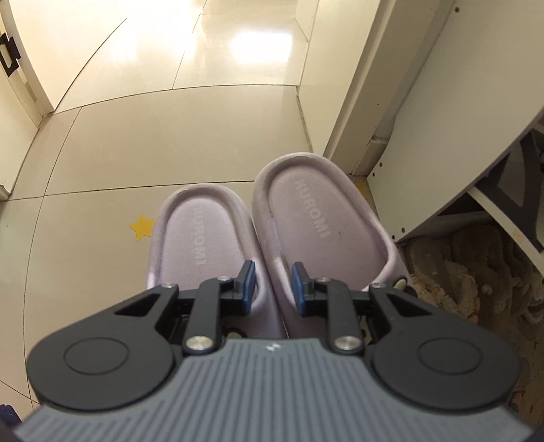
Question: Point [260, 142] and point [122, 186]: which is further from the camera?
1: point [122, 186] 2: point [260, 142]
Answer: 2: point [260, 142]

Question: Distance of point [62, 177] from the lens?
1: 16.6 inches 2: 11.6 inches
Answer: 1: 16.6 inches

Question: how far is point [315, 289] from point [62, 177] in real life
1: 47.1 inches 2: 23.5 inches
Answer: 2: 23.5 inches

